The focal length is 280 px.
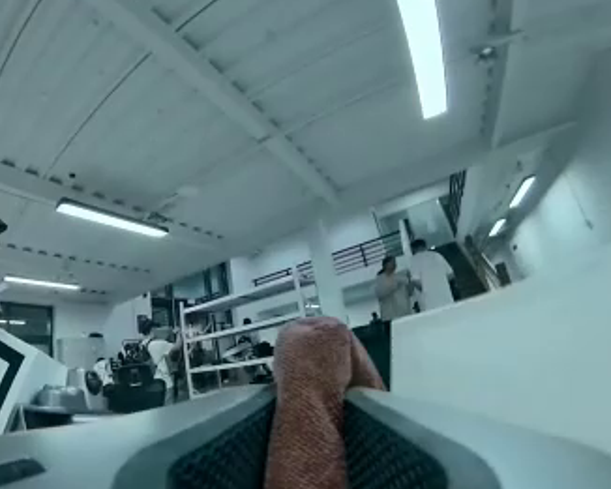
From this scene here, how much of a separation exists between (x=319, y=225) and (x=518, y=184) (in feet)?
11.07

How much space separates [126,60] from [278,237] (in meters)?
2.88

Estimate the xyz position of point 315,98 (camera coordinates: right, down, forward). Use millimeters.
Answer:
(84, -1208, 2186)

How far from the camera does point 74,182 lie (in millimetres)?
2375

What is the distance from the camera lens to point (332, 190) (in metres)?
3.56

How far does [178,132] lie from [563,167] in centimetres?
476.8

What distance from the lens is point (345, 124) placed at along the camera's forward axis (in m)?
2.54

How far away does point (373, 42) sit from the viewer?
1741 mm

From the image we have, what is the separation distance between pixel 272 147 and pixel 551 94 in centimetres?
308.1

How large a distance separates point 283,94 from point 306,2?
0.75m

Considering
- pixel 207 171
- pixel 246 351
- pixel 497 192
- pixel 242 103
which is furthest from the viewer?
pixel 497 192

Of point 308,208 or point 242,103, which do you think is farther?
point 308,208

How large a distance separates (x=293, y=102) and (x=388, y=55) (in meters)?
0.83

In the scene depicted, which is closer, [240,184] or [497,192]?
[240,184]

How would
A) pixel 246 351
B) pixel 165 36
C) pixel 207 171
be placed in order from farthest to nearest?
pixel 246 351 > pixel 207 171 > pixel 165 36

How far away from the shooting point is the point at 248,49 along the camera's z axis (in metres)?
1.66

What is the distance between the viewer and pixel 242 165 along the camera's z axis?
284.1cm

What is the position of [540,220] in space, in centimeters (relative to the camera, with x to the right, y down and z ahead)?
(412.5, -43.7, 411.1)

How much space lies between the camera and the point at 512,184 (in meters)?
4.02

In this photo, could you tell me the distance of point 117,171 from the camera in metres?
2.43

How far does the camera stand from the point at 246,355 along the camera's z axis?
135.15 inches

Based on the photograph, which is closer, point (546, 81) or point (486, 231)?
point (546, 81)

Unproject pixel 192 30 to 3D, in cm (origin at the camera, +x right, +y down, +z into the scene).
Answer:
(-69.7, -131.4, 143.3)
